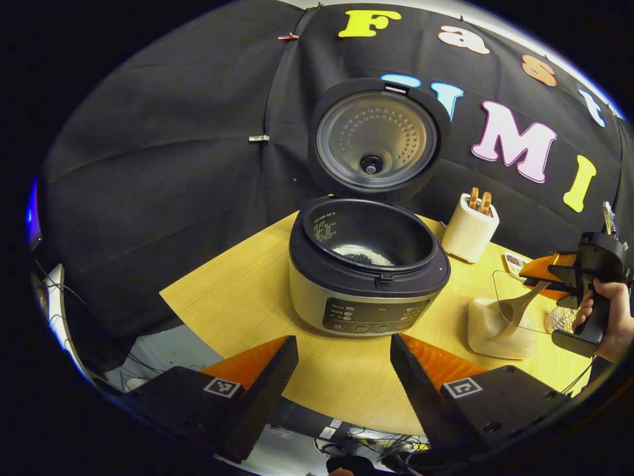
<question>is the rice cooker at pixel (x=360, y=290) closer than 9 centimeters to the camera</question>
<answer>No</answer>
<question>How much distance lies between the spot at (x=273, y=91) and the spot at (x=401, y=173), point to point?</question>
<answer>81.4 centimeters</answer>
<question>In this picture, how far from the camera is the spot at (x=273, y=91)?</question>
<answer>72.3 centimeters</answer>
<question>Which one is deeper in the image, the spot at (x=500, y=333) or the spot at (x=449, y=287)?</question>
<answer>The spot at (x=449, y=287)</answer>
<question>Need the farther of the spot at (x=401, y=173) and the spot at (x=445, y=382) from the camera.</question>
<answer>The spot at (x=401, y=173)</answer>
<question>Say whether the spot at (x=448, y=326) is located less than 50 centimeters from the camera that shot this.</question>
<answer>Yes</answer>
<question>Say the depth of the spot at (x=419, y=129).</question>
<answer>26.8 centimeters</answer>
